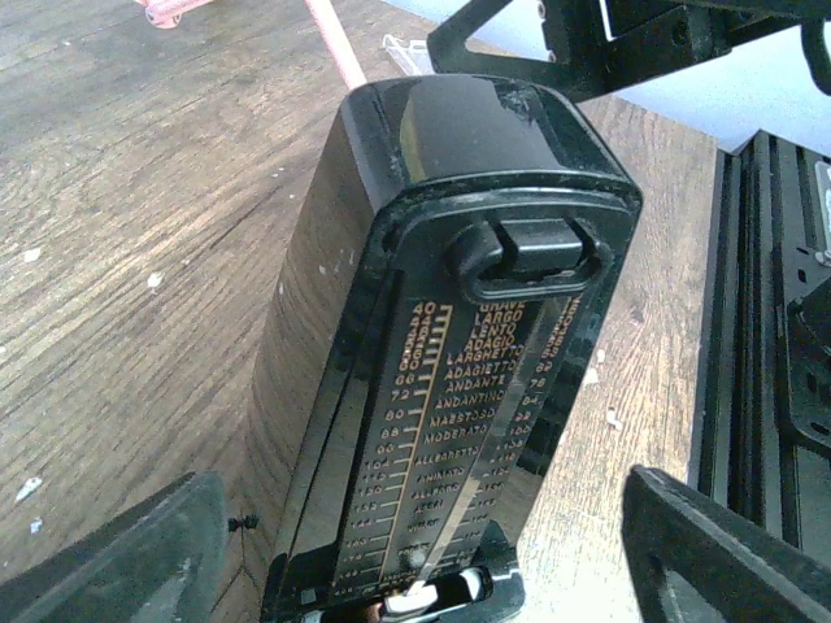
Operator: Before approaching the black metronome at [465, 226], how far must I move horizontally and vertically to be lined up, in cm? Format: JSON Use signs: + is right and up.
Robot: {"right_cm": 0.5, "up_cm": 5.5}
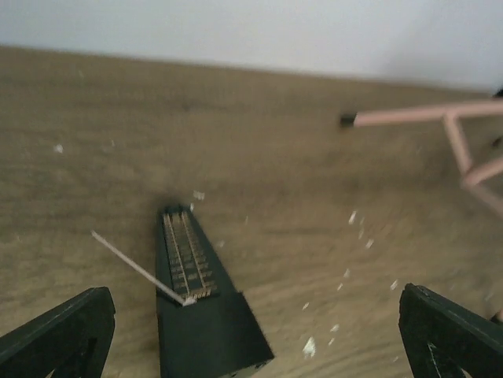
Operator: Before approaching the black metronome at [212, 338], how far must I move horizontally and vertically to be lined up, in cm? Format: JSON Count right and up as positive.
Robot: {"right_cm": -3.5, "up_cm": -14.1}
